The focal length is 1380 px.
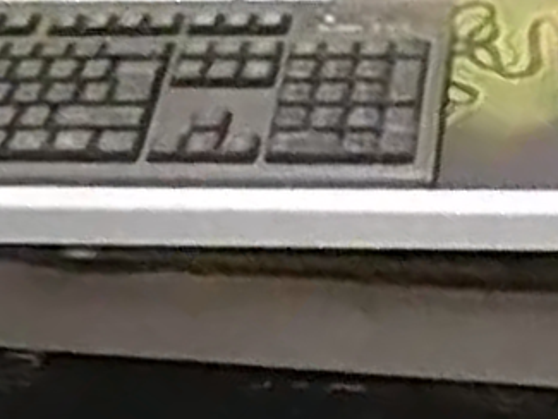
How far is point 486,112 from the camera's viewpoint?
75.3 cm

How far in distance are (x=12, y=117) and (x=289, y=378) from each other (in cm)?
25.6

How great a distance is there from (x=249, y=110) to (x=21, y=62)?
0.130 meters

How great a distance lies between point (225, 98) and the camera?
29.60 inches

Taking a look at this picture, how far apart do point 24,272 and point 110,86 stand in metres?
0.554

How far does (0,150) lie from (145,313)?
500mm

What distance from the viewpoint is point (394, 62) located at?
747mm

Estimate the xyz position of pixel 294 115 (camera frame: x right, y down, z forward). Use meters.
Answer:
(0.009, -0.049, 0.730)

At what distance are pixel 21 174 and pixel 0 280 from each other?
596 mm

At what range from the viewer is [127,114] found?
29.63 inches

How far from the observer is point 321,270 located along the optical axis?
1.173 meters

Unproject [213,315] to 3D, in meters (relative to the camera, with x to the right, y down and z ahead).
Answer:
(-0.055, 0.091, 1.197)

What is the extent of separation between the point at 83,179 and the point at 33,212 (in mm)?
29

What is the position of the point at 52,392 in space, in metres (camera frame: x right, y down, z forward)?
(-0.144, 0.117, 0.898)

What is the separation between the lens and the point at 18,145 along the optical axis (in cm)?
73.4

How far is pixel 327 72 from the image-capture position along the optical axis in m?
0.746

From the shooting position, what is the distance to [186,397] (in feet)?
2.854

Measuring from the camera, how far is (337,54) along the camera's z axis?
75.8cm
